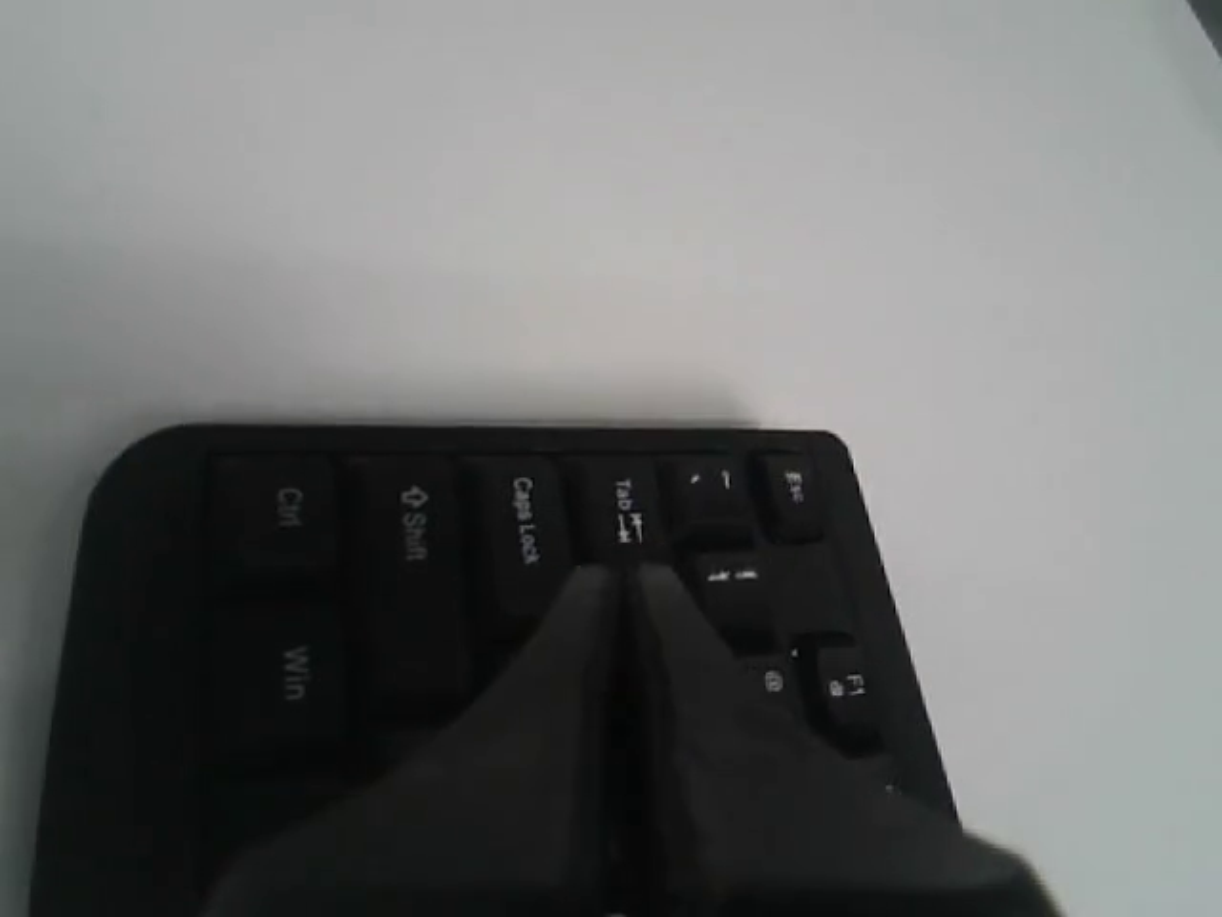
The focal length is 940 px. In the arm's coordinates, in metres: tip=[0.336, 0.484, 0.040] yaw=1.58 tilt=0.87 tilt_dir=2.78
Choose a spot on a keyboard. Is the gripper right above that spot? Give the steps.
Keyboard: at (298, 597)
Going straight down, the gripper lands at: (496, 727)
Gap right in the image ≈ -0.037 m
Gap up in the image ≈ 0.014 m
Image right, in the arm's axes = (cos(yaw), sin(yaw)) = (cos(1.58), sin(1.58)) = (-0.009, 1.000)
Image up, in the arm's axes = (-sin(yaw), cos(yaw)) = (-1.000, -0.009)
Move = gap right × image right + gap up × image up = -0.037 × (-0.009, 1.000) + 0.014 × (-1.000, -0.009) = (-0.014, -0.037) m
Target = tip + move = (0.336, 0.484) + (-0.014, -0.037) = (0.322, 0.447) m
Distance to move = √((-0.014)² + (-0.037)²) = 0.040 m
Lined up (within 0.02 m)? 0.040 ≥ 0.02, so no
